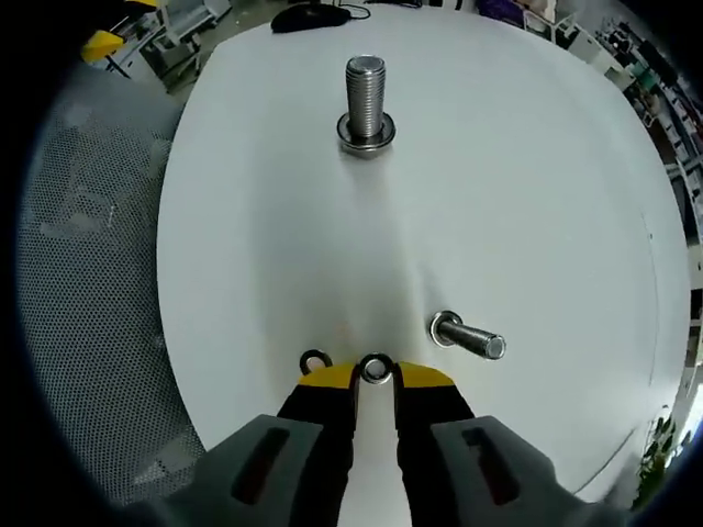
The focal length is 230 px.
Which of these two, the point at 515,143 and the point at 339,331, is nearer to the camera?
the point at 339,331

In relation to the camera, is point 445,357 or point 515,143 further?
point 515,143

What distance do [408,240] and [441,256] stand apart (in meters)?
0.022

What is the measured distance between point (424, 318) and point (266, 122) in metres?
0.185

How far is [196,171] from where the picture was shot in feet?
0.471

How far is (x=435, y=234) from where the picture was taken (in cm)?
13.4

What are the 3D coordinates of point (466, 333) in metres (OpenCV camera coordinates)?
(0.041, 0.030, 0.087)

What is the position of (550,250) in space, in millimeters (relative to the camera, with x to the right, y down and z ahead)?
(135, -8, 132)

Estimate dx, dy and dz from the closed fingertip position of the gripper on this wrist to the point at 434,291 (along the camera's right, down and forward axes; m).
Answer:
(0.027, -0.038, 0.001)

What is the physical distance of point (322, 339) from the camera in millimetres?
124

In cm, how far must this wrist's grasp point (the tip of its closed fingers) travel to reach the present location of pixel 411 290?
4.1

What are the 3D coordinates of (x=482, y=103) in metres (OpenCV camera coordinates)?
(0.103, -0.142, 0.154)

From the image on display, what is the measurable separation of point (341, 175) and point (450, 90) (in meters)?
0.134

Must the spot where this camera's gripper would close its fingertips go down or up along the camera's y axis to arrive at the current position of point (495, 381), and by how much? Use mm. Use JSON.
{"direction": "down", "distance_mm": 22}

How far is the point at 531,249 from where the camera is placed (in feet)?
0.433

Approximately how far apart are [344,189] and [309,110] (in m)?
0.082

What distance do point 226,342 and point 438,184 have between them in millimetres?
171

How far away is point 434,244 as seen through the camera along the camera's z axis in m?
0.133

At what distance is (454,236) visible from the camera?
0.133 meters

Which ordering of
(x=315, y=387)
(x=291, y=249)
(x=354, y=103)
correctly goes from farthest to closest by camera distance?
(x=291, y=249) > (x=354, y=103) > (x=315, y=387)

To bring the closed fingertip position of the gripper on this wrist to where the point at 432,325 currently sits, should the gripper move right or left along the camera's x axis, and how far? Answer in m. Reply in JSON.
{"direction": "right", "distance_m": 0.024}

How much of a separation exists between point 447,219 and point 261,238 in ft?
0.379

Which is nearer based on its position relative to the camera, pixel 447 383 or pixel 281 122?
pixel 447 383

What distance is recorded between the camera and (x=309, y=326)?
12.5 centimetres

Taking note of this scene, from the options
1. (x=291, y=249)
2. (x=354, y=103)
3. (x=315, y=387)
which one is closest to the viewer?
(x=315, y=387)

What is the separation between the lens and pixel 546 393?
115mm

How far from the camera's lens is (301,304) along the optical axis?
0.127 m
